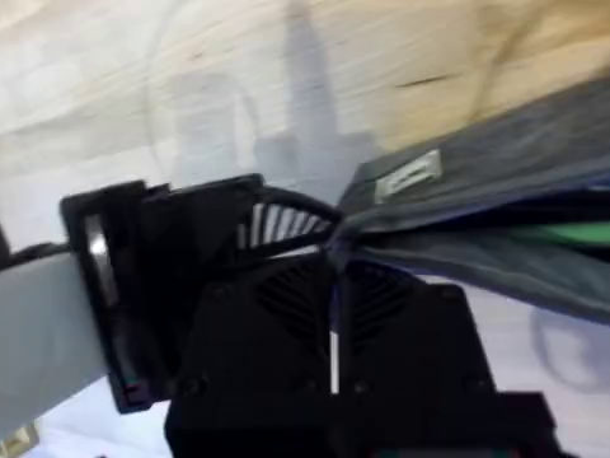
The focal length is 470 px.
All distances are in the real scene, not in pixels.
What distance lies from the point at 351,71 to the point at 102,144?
0.25 meters

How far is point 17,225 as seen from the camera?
0.54m

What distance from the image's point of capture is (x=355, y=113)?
0.972ft

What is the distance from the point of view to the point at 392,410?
10.0 cm

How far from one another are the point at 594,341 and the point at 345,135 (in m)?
0.19

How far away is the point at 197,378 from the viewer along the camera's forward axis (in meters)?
0.12

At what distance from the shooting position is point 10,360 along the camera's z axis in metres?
0.17

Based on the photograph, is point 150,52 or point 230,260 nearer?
point 230,260

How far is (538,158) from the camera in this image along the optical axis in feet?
0.65

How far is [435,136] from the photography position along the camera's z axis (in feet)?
0.90

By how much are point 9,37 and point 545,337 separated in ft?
1.74

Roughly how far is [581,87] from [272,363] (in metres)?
0.21

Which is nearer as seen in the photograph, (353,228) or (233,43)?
(353,228)

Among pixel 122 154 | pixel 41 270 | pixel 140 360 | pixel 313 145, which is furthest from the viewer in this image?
pixel 122 154

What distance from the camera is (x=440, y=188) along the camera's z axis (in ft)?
0.68

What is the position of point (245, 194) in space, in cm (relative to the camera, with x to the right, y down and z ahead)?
(-2.6, -1.5, 20.6)

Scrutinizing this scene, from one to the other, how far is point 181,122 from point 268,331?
28.4cm

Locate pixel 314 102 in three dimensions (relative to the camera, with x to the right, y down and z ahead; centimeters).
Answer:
(0.7, -8.5, 31.0)

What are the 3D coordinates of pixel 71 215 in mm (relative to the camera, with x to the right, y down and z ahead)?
(-91, -5, 187)

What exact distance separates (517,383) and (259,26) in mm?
288

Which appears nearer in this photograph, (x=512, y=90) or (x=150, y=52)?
(x=512, y=90)

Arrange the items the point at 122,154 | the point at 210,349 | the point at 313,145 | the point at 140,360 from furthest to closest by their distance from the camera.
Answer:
1. the point at 122,154
2. the point at 313,145
3. the point at 140,360
4. the point at 210,349

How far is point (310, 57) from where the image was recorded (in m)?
0.30
